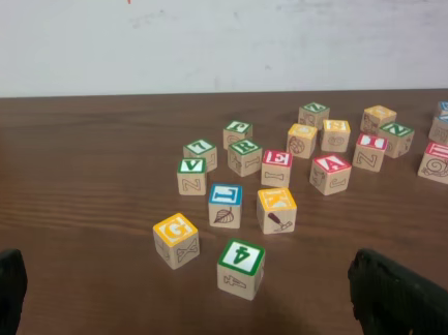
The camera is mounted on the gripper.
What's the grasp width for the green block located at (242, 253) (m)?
0.029 meters.
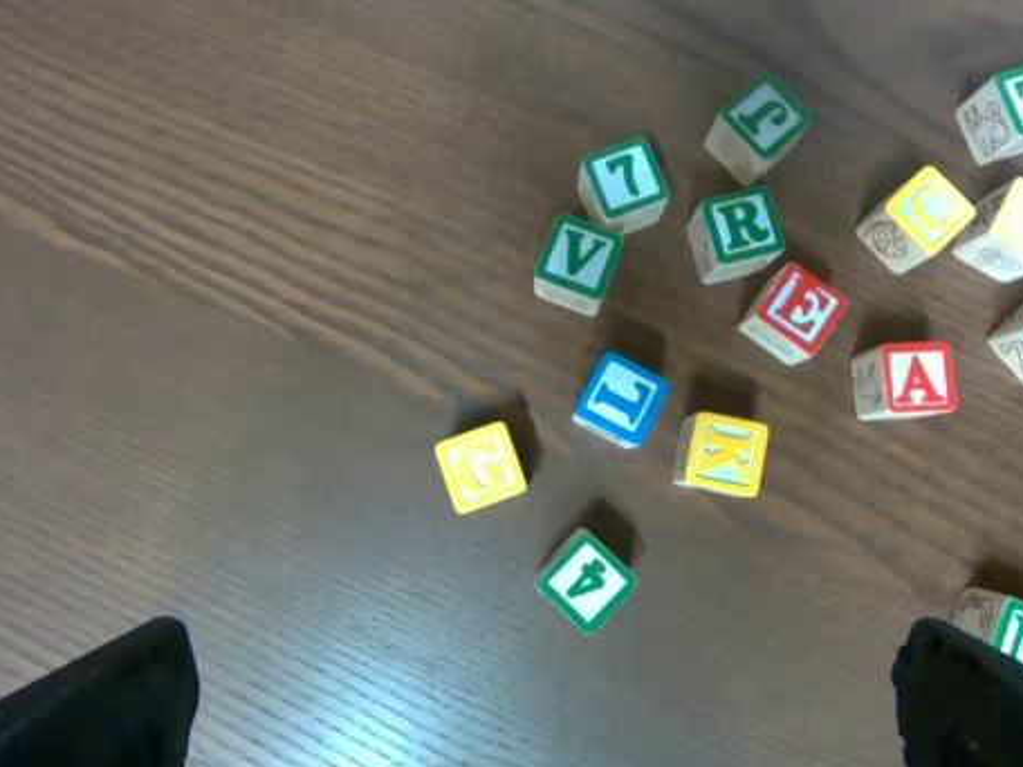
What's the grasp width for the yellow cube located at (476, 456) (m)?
0.030 meters.
